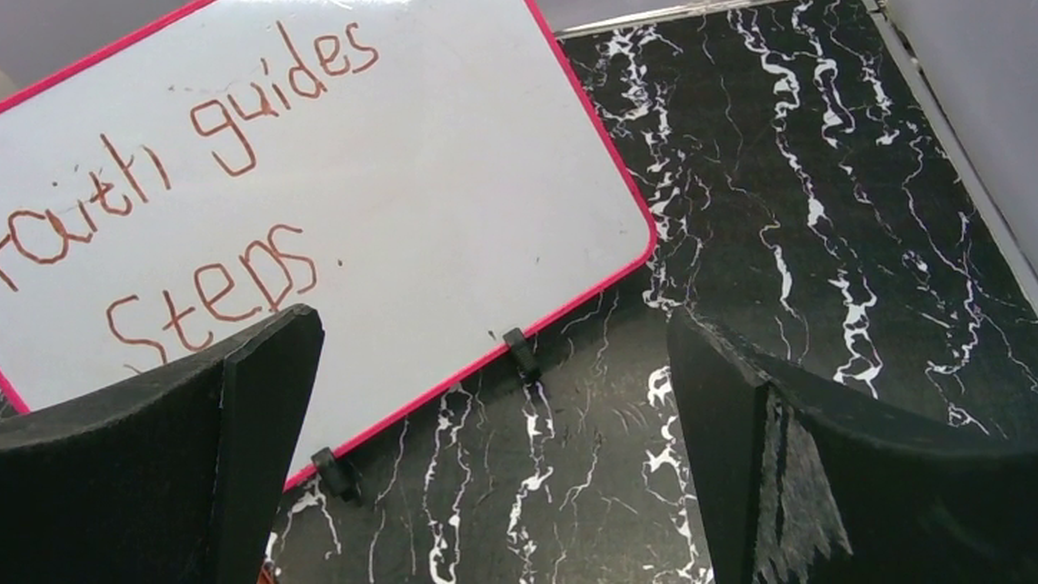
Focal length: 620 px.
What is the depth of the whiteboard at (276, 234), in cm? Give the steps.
Actual size ~ 29.4 cm
Opposite edges: (159, 21), (382, 425)
Size in the image = sqrt((382 - 159)**2 + (425 - 21)**2) = 461 px
Depth = focal length * actual size / size in the image = 620 * 29.4 / 461 = 39.5 cm
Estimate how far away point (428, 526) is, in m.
0.402
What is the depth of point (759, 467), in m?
0.094
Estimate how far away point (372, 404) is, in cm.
42.0
